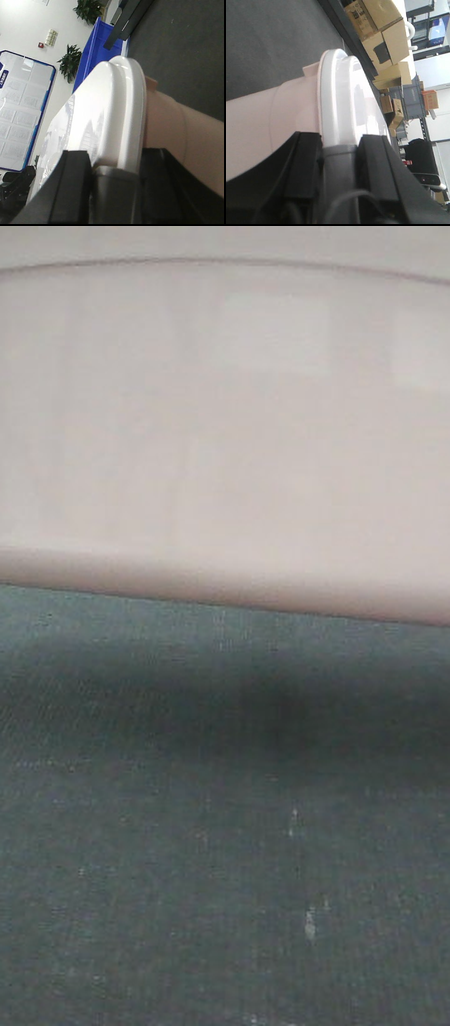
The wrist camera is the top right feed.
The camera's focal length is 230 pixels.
Operator: Quick sanity check: the grey handle located at (x=339, y=163) more than 200 millimetres out from the camera?
Robot: no
Operator: Camera distance of point (x=340, y=60)? Use millimetres.
Robot: 165 millimetres
Operator: How far does the camera sit from point (x=349, y=99)? Use millimetres.
Robot: 143 millimetres
Operator: Quick one: depth of point (x=233, y=41)? Use millimetres.
Robot: 369 millimetres
Operator: i need the depth for point (x=351, y=20)
Use millimetres.
Robot: 1256 millimetres
Operator: Point (x=322, y=118) is how far from the camera? Use millimetres.
Robot: 136 millimetres
Operator: Going by depth from the camera, is point (x=380, y=64) the nearer one relative to point (x=427, y=203)?
Robot: no
